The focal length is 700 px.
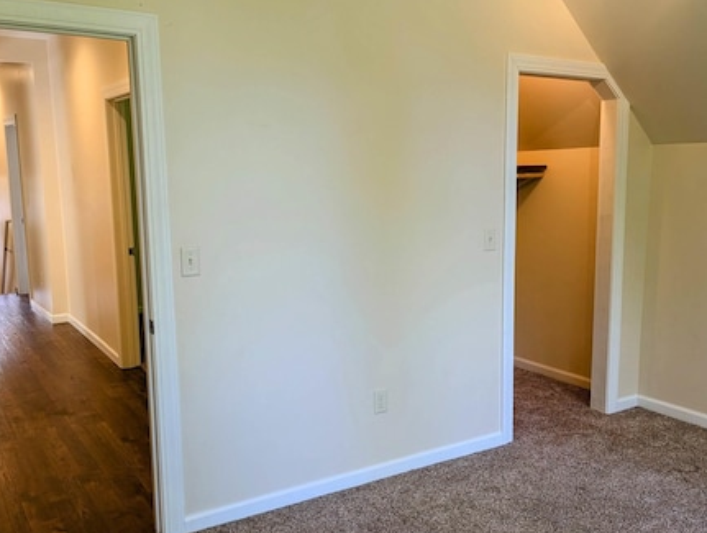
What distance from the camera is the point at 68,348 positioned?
20.5ft

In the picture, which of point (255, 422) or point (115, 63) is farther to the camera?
point (115, 63)

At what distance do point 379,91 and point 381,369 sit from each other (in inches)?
52.3

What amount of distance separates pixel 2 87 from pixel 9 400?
4.93 metres

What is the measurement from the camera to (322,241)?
3181 mm

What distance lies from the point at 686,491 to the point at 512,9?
2531 millimetres

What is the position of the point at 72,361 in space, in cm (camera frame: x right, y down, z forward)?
(-225, 77, 582)

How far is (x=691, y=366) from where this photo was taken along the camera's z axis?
405cm

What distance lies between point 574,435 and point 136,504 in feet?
7.73

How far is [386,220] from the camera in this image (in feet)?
10.9

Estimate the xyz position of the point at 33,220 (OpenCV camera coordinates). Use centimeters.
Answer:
(-342, -49, 785)

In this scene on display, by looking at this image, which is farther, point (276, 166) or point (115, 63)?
point (115, 63)

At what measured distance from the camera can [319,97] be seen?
3.10 m

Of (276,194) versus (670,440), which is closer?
(276,194)

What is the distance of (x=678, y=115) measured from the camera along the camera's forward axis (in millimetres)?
3816

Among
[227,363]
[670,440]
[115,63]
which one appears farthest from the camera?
[115,63]

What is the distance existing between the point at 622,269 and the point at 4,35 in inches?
226

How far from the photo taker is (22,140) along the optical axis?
25.8ft

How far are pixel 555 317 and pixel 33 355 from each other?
14.0 feet

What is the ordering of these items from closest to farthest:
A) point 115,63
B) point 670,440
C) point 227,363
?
point 227,363
point 670,440
point 115,63

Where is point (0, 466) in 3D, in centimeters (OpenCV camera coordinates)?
(-185, 106, 383)

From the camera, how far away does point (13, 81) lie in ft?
25.7

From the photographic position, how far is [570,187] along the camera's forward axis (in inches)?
186
